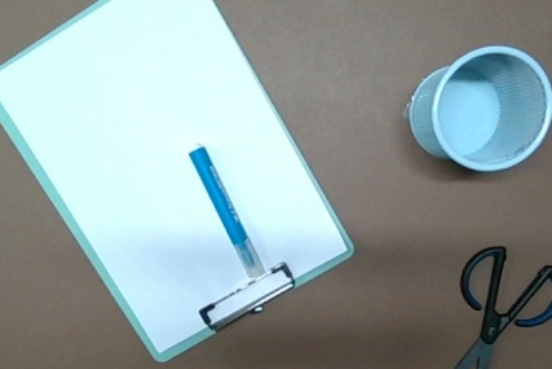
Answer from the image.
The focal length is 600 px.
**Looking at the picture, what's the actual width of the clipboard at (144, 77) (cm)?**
22.0cm

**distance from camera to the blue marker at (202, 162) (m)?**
0.533m

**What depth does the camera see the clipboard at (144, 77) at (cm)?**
53.5cm

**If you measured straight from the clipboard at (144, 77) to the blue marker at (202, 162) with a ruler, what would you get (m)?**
0.094m

